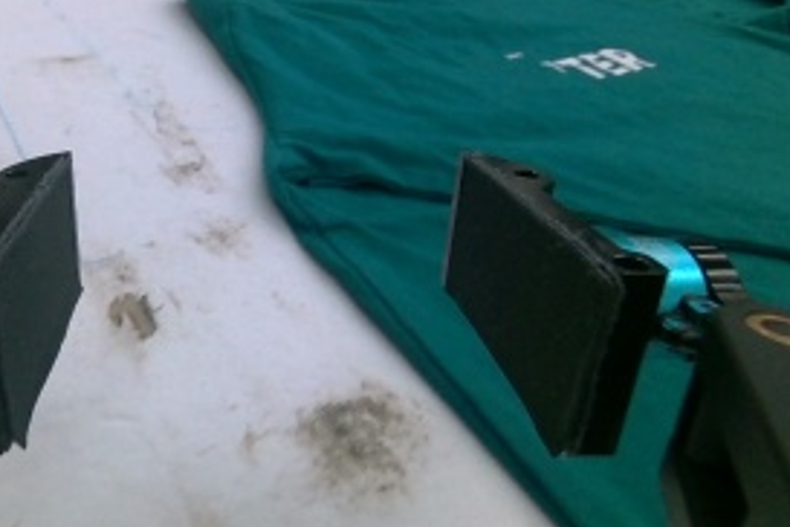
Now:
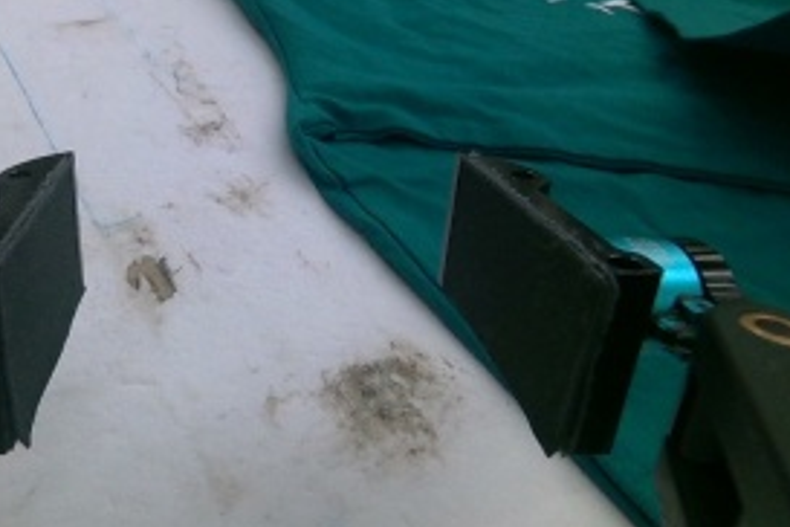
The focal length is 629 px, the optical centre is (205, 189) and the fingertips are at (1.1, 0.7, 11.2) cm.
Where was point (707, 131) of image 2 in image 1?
[651, 187]
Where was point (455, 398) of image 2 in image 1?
[422, 437]
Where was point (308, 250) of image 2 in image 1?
[283, 291]
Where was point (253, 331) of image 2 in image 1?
[231, 369]
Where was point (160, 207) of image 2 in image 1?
[142, 245]
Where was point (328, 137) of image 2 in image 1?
[303, 182]
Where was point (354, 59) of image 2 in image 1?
[328, 106]
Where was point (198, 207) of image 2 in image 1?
[178, 246]
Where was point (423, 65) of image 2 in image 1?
[392, 114]
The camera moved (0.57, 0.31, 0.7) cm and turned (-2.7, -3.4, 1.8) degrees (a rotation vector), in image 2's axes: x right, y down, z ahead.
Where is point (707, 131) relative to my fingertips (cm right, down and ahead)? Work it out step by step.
Match in image 1: (651, 187)
Lens distortion: small
With the camera's turn undone = (651, 187) rotated by (2.7, 3.4, -1.8) degrees = (710, 141)
Disparity in y = 141 − 131 = 10 px
Pixels from centre = 141 − 189 = -48 px
Depth = (focal length × move down − pixels from centre × move ahead) / disparity = (629 × 0.31 − (-48) × 0.7) / 10 = (194.99 − (-33.6)) / 10 = 228.59 / 10 = 22.9 cm
Right of the camera ≈ 18.5 cm
Down from the camera ≈ -2.1 cm
From the fingertips = (right, down, depth) − fingertips = (18.5, -2.1, 22.9) − (1.1, 0.7, 11.2) = (17.4, -2.8, 11.7) cm
Would closing now pinch that exact spot? no
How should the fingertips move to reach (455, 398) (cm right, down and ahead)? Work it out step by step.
Match in image 1: (422, 437)
Lens distortion: small
With the camera's turn undone = (422, 437) rotated by (2.7, 3.4, -1.8) degrees = (468, 401)
Disparity in x = 468 − 455 = 13 px
Pixels from centre = 468 − 205 = 263 px
Depth = (focal length × move right − pixels from centre × move ahead) / disparity = (629 × 0.57 − 263 × 0.7) / 13 = (358.53 − 184.1) / 13 = 174.43 / 13 = 13.4 cm
Right of the camera = (x − centre x) × depth / focal length = (455 − 205) × 13.4 / 629 = 5.3 cm
Down from the camera = (y − centre y) × depth / focal length = (398 − 189) × 13.4 / 629 = 4.5 cm
From the fingertips = (right, down, depth) − fingertips = (5.3, 4.5, 13.4) − (1.1, 0.7, 11.2) = (4.2, 3.8, 2.2) cm
Would closing now pinch that exact spot? no
